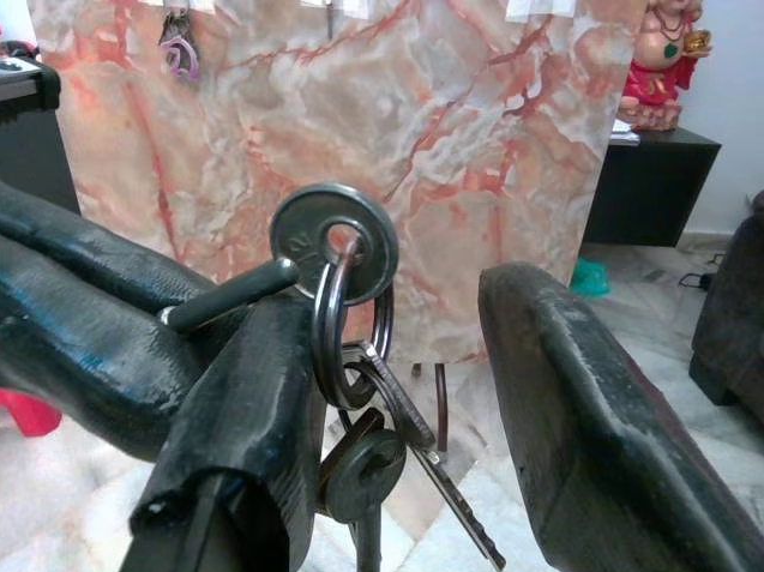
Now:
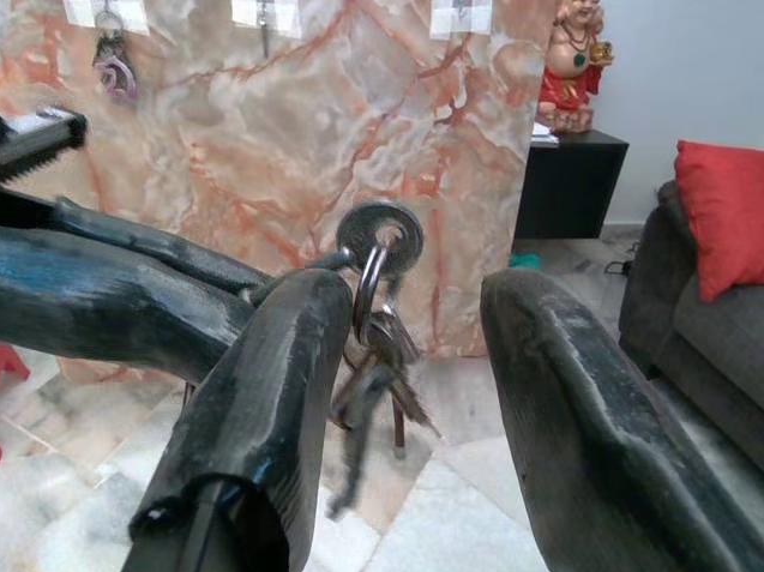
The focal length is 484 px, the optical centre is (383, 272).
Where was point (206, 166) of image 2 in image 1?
[263, 150]
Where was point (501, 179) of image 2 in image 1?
[574, 177]
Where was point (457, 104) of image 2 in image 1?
[530, 94]
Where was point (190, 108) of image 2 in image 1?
[250, 90]
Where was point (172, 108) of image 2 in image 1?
[232, 90]
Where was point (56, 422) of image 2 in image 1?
hidden
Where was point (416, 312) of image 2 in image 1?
[470, 313]
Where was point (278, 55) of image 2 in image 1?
[343, 37]
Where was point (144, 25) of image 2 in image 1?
[210, 4]
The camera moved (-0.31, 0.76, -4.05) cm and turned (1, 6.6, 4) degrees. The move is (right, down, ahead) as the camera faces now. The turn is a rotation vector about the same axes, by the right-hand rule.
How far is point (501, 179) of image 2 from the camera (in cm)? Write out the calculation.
Match in image 1: (574, 177)
Lens distortion: small
With the camera's turn undone = (574, 177) rotated by (-1, -6.6, -4) degrees = (505, 178)
Disparity in x = 505 − 501 = 4 px, too small to triangulate
Estimated depth ≈ 93.0 cm
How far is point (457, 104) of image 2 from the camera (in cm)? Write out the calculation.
Match in image 1: (530, 94)
Lens distortion: small
With the camera's turn undone = (530, 94) rotated by (-1, -6.6, -4) degrees = (458, 100)
Disparity in y = 100 − 104 = -4 px, too small to triangulate
Estimated depth ≈ 85.7 cm
